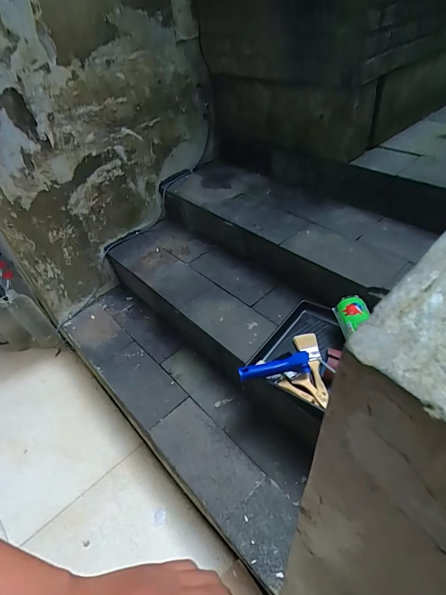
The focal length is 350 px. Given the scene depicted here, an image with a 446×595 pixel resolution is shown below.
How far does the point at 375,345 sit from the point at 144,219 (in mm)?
1301

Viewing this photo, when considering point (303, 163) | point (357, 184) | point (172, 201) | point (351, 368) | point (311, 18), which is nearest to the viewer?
point (351, 368)

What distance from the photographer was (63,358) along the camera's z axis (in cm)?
138.6

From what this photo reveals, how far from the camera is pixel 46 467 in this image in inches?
43.00

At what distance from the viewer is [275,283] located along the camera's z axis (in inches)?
41.68

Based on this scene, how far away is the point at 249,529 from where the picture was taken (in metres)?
0.760

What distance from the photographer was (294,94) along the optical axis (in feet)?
3.487

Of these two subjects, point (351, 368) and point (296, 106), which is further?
point (296, 106)

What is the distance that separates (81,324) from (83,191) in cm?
46.9

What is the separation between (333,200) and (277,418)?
2.235 ft

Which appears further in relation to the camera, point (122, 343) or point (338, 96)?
point (122, 343)

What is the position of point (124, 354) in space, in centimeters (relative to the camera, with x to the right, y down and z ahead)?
(-32.3, 18.7, 113.7)

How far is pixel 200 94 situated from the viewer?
122.3 cm

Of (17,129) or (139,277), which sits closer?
(17,129)

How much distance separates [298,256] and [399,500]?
34.09 inches

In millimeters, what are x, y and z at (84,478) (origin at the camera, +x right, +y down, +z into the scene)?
(-419, 548, 1049)

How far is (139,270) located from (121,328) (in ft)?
0.712

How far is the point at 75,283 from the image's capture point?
4.088ft

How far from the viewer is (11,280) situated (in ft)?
4.282

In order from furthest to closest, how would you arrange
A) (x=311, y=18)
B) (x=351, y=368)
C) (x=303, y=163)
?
(x=303, y=163) > (x=311, y=18) > (x=351, y=368)

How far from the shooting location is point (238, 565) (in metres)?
0.852

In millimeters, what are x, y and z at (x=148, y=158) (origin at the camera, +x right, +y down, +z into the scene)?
(-264, -491, 1218)

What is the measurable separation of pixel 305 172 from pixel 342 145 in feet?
0.567
